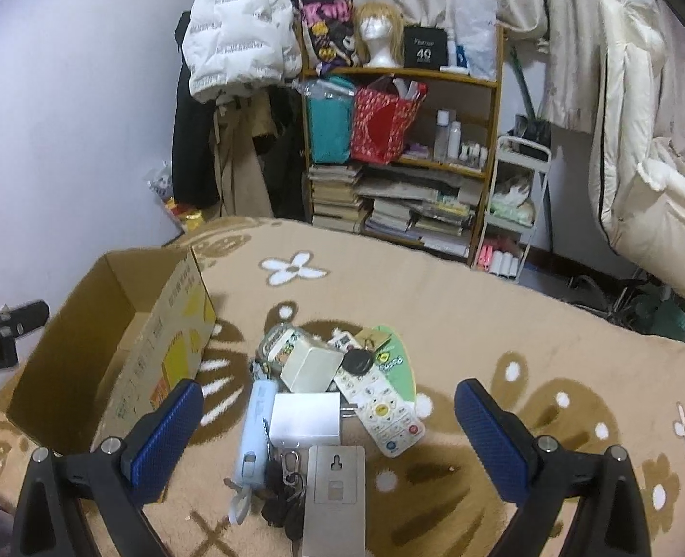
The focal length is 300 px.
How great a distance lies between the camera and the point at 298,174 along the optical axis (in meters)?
1.222

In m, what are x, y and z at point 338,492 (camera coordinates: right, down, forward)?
(-0.001, 0.173, 0.196)

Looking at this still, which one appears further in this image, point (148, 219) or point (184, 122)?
point (148, 219)

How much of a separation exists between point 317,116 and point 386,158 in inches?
11.30

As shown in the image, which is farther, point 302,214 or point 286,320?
point 302,214

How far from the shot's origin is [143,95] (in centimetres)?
86.0

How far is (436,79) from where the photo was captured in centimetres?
83.7

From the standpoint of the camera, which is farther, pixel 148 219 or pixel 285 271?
pixel 148 219

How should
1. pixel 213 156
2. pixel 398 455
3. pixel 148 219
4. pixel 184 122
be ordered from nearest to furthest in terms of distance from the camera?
pixel 398 455
pixel 184 122
pixel 213 156
pixel 148 219

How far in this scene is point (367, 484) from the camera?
0.213m

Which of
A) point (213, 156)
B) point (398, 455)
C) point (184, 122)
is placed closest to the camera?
point (398, 455)

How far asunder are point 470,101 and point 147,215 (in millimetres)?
1447

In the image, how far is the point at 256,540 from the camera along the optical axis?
0.542 ft

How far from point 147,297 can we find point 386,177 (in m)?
0.991

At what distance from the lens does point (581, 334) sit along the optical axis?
1.113 ft

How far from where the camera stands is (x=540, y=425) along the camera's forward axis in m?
0.235

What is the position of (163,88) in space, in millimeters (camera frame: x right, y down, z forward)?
(-762, -845, 921)

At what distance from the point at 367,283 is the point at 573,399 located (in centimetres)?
32.9

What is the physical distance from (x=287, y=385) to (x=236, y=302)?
0.159 metres

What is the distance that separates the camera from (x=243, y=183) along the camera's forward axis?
3.725 ft

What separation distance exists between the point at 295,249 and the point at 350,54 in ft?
2.794

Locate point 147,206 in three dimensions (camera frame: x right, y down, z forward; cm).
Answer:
(-85.6, -33.2, 108.6)

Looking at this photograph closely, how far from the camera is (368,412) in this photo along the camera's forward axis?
0.832ft
